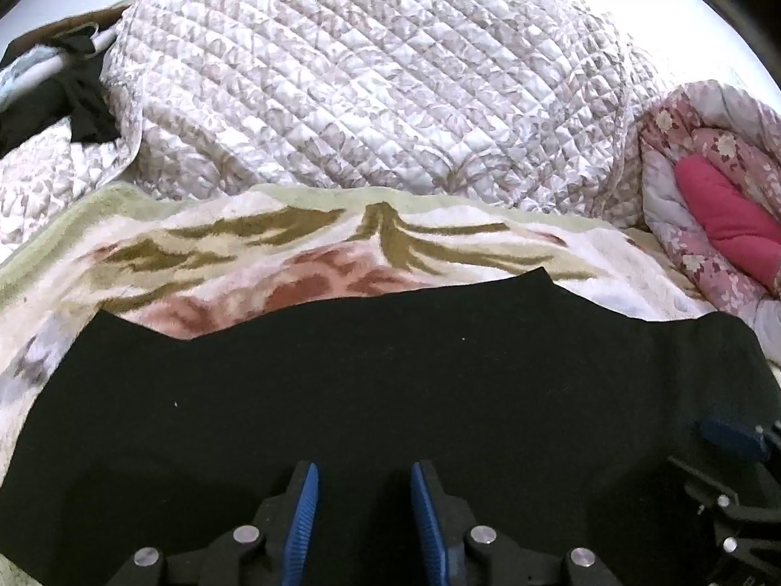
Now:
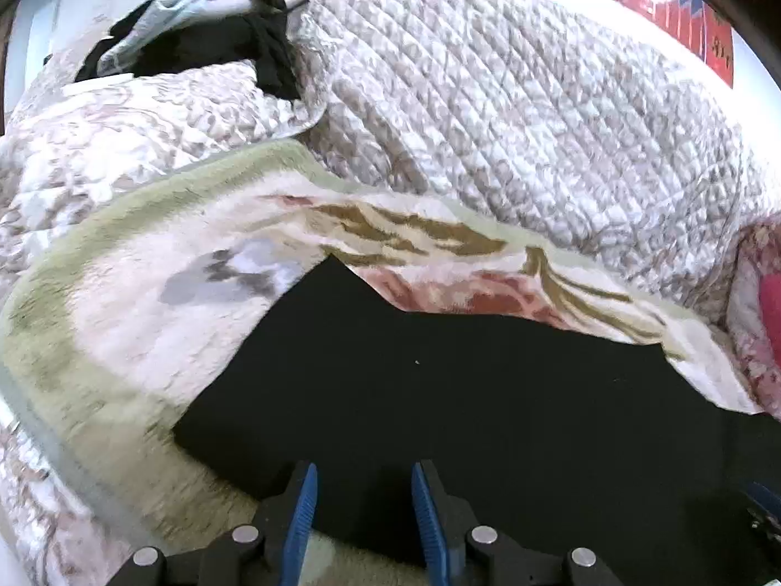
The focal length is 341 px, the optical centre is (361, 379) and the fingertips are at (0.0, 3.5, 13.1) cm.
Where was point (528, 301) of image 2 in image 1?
[343, 273]
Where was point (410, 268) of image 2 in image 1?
[209, 284]
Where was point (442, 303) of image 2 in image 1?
[239, 311]
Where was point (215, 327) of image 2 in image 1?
[3, 430]
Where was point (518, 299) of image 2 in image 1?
[327, 276]
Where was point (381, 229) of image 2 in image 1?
[178, 252]
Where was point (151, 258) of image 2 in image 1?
out of view
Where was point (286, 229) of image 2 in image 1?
[74, 295]
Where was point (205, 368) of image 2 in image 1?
out of view
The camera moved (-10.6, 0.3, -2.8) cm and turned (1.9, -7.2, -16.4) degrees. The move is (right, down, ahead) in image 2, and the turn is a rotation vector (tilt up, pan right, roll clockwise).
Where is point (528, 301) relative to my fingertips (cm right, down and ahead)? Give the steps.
Match in image 1: (343, 273)
Lens distortion: too large to triangulate
Depth by eye ≈ 26.3 cm
Right of the camera ≈ 14.4 cm
Down from the camera ≈ -6.8 cm
Offset = (right, down, depth) - fingertips = (14.4, -6.8, 26.3) - (0.0, 3.5, 13.1) = (14.4, -10.3, 13.2) cm
Between the fingers? no
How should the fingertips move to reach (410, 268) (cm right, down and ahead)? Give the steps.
Match in image 1: (209, 284)
Lens distortion: too large to triangulate
Depth by eye ≈ 28.3 cm
Right of the camera ≈ 4.3 cm
Down from the camera ≈ -9.6 cm
Offset = (right, down, depth) - fingertips = (4.3, -9.6, 28.3) - (0.0, 3.5, 13.1) = (4.3, -13.1, 15.2) cm
Between the fingers? no
